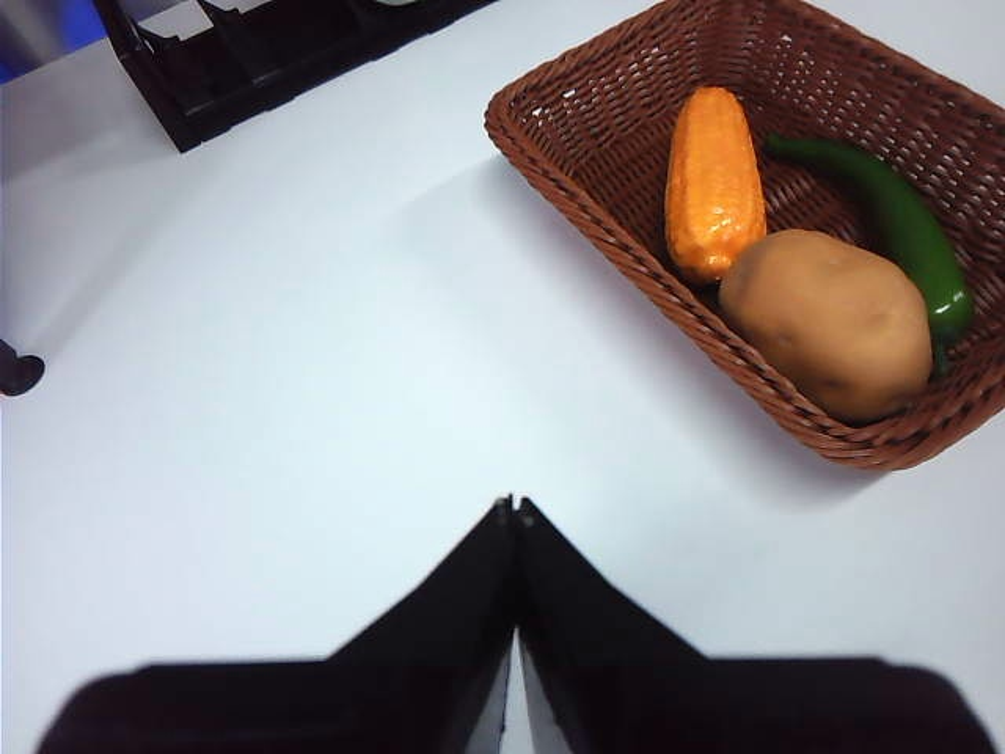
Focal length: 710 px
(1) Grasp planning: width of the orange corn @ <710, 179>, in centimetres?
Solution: I'd estimate 4.7 centimetres.
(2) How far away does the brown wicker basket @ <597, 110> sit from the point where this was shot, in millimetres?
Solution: About 426 millimetres.
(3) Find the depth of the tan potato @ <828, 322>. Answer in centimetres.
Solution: Looks like 28.6 centimetres.
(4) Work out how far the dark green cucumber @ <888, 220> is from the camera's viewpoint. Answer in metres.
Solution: Maybe 0.355 metres.
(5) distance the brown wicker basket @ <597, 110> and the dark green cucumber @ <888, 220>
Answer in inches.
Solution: It's about 6.8 inches.
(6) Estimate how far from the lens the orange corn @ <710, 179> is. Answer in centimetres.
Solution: 35.6 centimetres from the camera.
